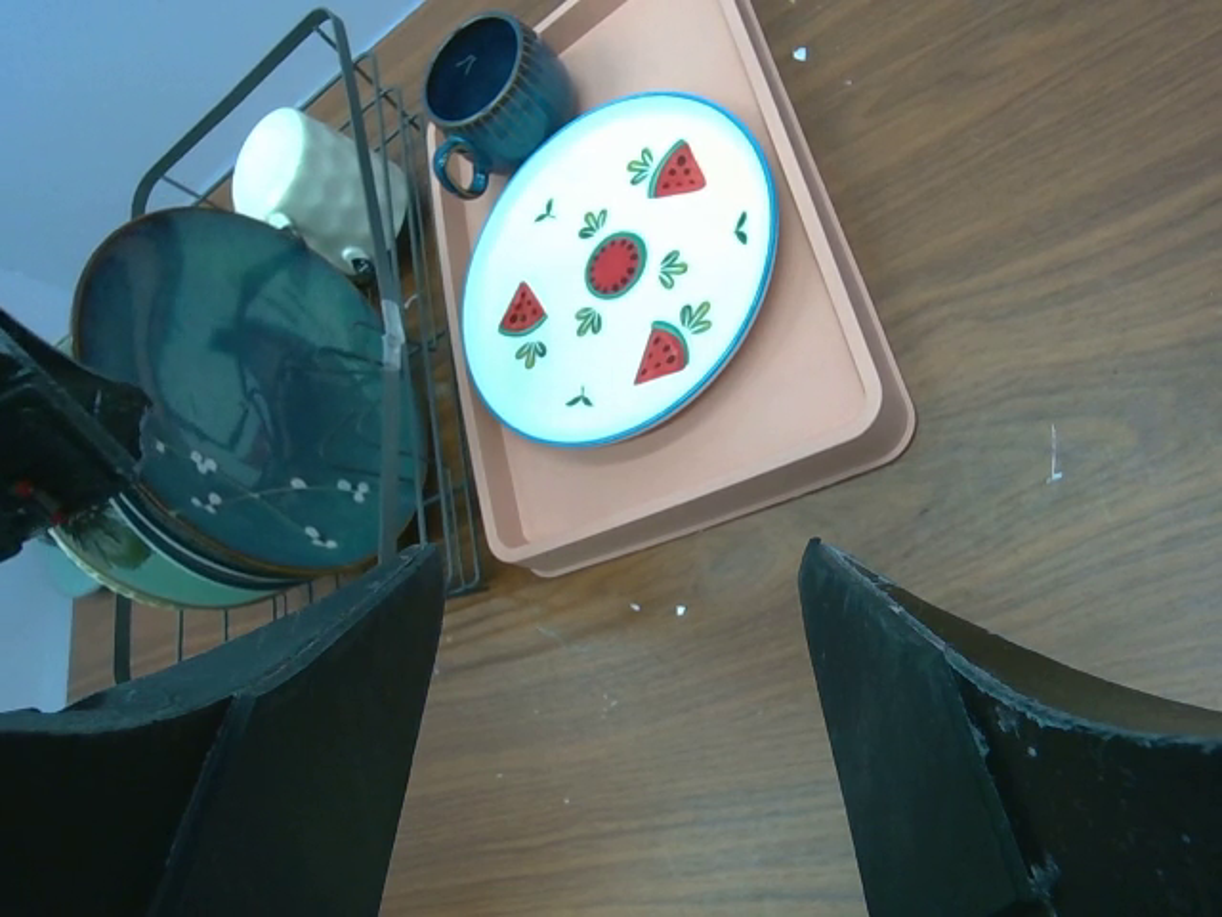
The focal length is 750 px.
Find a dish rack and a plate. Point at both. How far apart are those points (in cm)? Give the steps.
Dish rack: at (430, 352), depth ~ 53.2 cm
Plate: at (625, 249), depth ~ 42.0 cm
Gap in the image plane ~ 14.4 cm
Depth gap = 53.2 - 42.0 = 11.2 cm
Distance = sqrt(gap in the image plane**2 + depth gap**2) = sqrt(14.4**2 + 11.2**2) = 18.2 cm
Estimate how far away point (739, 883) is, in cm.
34.6
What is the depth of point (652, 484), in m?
0.39
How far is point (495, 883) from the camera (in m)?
0.42
